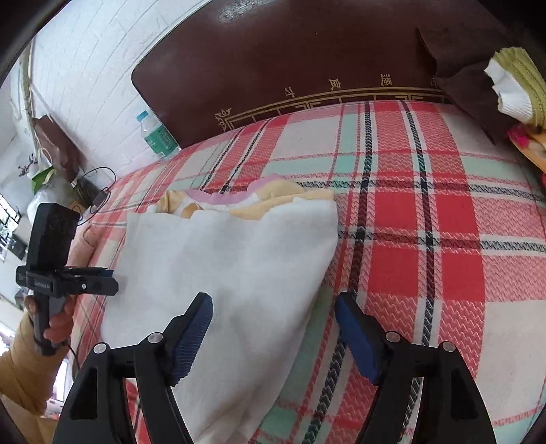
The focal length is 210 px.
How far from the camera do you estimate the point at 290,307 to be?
113mm

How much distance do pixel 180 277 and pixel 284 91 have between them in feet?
0.967

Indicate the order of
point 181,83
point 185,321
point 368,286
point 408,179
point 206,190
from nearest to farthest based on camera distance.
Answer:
1. point 185,321
2. point 368,286
3. point 408,179
4. point 206,190
5. point 181,83

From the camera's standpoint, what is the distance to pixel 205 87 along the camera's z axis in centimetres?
29.1

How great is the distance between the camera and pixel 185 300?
0.149 meters

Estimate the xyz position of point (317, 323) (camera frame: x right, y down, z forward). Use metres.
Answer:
(0.025, 0.050, 0.116)

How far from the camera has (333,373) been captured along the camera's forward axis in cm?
9.5

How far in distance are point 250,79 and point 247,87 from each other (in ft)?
0.056

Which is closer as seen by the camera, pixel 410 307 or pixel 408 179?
pixel 410 307

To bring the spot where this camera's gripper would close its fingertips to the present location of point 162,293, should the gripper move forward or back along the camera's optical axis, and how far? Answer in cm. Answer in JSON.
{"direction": "forward", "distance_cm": 3.4}

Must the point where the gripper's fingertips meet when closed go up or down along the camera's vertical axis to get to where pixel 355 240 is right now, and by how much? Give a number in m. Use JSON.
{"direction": "up", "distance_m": 0.035}

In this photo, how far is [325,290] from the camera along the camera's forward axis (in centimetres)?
12.5

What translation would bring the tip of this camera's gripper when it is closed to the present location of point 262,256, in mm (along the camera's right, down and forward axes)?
(-9, -25, 5)

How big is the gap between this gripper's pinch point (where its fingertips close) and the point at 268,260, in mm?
24

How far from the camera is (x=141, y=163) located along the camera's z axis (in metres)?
0.582

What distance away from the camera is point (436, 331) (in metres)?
0.081

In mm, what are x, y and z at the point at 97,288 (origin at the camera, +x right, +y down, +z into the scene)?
(-206, 57, 174)

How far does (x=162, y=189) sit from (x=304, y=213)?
30.4cm

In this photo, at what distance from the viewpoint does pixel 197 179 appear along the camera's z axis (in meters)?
0.283

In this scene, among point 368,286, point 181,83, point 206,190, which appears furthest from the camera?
point 181,83

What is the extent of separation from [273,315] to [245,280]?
3.1 centimetres

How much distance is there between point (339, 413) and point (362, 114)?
0.277 metres

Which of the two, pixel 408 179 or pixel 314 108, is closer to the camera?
pixel 408 179

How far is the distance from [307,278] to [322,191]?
71 millimetres

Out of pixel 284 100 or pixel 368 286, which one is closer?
pixel 368 286

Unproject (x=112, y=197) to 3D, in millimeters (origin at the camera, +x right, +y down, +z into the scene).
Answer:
(-576, -148, 574)

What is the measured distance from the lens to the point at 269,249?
5.27 inches
